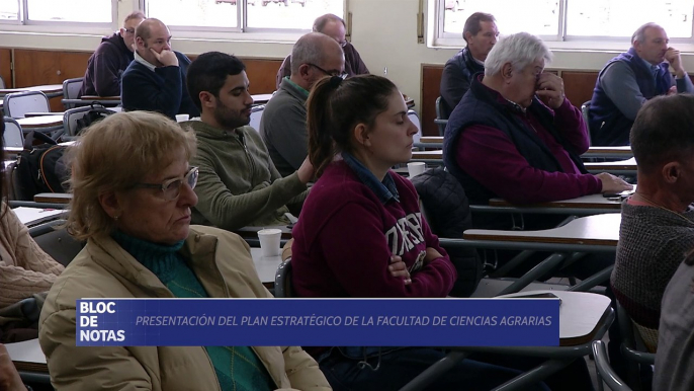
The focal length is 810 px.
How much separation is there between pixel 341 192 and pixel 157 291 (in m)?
0.64

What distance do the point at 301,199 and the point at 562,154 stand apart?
1.18 m

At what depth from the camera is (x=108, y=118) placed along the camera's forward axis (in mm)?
1513

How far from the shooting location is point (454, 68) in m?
6.18

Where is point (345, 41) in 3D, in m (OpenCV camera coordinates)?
(-0.01, -1.34, 7.02)

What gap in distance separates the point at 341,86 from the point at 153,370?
104 centimetres

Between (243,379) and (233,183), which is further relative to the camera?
(233,183)

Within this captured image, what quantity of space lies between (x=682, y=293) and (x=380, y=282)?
2.44 ft

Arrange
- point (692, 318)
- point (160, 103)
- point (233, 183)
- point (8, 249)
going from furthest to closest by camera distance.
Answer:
1. point (160, 103)
2. point (233, 183)
3. point (8, 249)
4. point (692, 318)

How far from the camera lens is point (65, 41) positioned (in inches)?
355

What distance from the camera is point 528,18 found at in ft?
25.2

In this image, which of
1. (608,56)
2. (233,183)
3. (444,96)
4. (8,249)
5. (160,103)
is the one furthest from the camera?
(608,56)

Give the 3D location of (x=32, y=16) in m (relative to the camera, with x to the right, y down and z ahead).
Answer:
(-3.64, -2.07, 9.33)

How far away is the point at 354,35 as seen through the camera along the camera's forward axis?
7.82 metres

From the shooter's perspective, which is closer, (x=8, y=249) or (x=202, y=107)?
(x=8, y=249)

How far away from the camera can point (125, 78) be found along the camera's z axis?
531cm

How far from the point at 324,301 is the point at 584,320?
123 centimetres

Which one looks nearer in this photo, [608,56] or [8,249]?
[8,249]

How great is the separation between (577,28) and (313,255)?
6312 millimetres

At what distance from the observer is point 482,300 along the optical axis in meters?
0.84

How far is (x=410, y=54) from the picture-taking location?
25.5 ft

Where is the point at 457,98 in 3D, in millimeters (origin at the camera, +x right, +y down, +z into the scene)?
(839, -732, 6102)

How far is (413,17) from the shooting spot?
7676 mm
